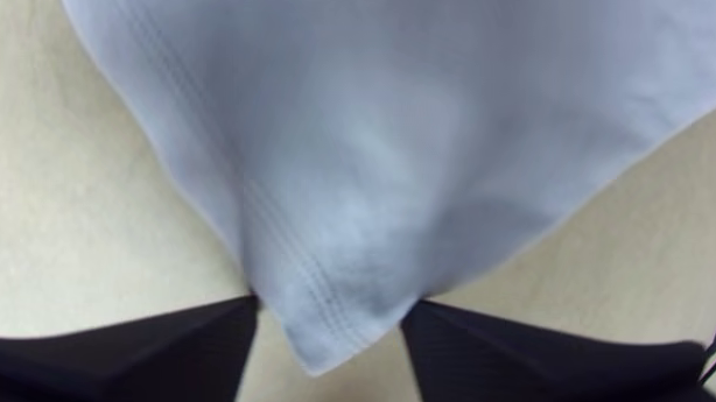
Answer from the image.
- What distance separates the spot at 448,173 from the shirt at 391,127? A rough figure will do.
- approx. 2 centimetres
- Check whether the distance from the camera to the spot at 512,227 is below 18 centimetres.
- yes
- What distance is there between the spot at 302,357 and the spot at 497,362? A rough figure will do.
- approx. 8 centimetres
- Determine whether the spot at 497,362 is positioned farther from the camera than the shirt at 391,127.
- no
- Please estimate how far the spot at 505,8 lies from the spot at 476,385. A rough figure will do.
- approx. 10 centimetres
- checking depth order, the spot at 476,385 or the spot at 505,8 nearer the camera?
- the spot at 476,385
- Camera-to-spot at 448,173 range? A rough figure will do.
- approx. 11 centimetres
- How much distance separates the camera from the spot at 302,357? A rough figure will do.
- approx. 13 centimetres
